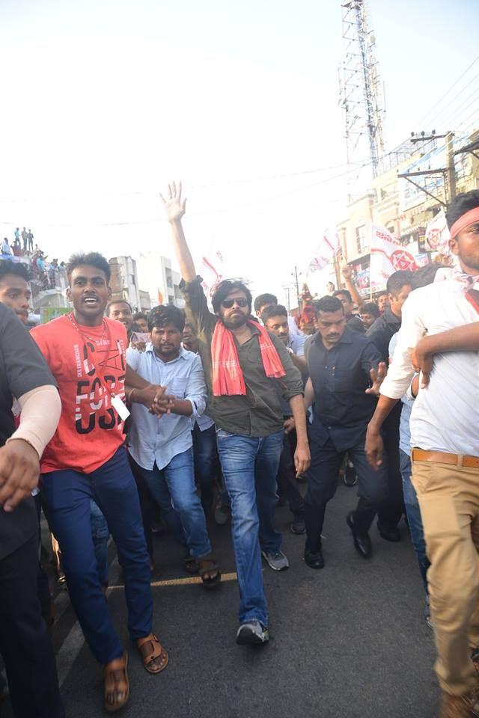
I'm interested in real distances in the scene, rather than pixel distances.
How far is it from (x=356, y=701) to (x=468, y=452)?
128 centimetres

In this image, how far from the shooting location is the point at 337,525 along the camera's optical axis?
400 centimetres

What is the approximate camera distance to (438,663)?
5.88 ft

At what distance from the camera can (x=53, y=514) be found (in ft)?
7.23

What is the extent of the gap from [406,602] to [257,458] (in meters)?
1.30

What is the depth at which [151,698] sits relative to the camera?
2.18m

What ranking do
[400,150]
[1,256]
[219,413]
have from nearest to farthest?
[219,413]
[1,256]
[400,150]

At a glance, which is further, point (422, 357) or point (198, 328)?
point (198, 328)

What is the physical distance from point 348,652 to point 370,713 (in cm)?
40

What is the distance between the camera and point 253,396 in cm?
284

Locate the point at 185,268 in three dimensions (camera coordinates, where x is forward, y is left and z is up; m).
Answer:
(3.03, 0.37, 0.62)

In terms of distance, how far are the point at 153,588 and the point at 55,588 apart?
2.60ft

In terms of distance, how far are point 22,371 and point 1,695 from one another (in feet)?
5.78

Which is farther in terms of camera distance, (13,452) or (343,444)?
(343,444)

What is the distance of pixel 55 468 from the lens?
2275 millimetres

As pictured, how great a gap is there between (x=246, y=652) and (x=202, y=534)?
0.83 m

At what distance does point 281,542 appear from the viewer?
3395 millimetres

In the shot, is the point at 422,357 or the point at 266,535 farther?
the point at 266,535

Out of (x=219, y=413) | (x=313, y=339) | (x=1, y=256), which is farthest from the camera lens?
(x=1, y=256)

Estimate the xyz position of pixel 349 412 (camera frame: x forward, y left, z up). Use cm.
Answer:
(323, -82, -40)

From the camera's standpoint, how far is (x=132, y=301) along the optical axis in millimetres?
47000

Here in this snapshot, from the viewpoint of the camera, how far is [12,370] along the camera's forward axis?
161 centimetres

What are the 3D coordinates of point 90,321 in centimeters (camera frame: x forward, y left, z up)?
(267, 91, 23)
